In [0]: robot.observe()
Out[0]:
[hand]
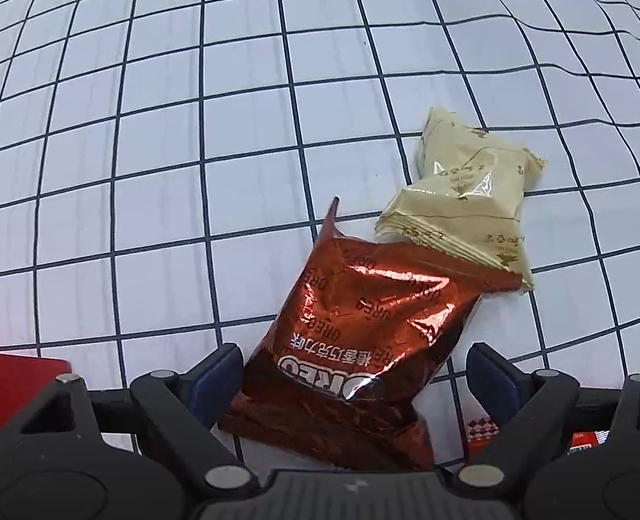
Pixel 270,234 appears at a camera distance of 18.8 centimetres.
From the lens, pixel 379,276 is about 13.7 centimetres away.
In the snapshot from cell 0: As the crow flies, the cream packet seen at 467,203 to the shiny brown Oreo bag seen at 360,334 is 6.1 centimetres.
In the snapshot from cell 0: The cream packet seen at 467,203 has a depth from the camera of 14.7 centimetres.
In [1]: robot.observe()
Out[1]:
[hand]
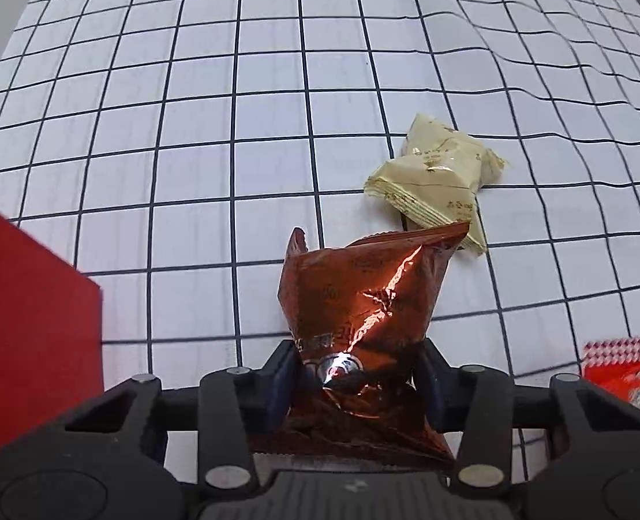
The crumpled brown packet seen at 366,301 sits 13.3 centimetres from the camera.
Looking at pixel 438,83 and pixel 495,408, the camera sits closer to pixel 495,408.
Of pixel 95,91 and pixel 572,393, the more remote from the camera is pixel 95,91.
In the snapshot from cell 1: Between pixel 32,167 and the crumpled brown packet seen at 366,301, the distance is 24.0 centimetres.
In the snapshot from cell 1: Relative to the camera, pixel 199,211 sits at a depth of 23.2 centimetres.
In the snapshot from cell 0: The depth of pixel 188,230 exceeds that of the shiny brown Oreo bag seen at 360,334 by 5.7 centimetres.
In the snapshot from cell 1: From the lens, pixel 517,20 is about 30.5 centimetres away.
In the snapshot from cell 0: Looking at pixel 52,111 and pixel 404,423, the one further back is pixel 52,111.
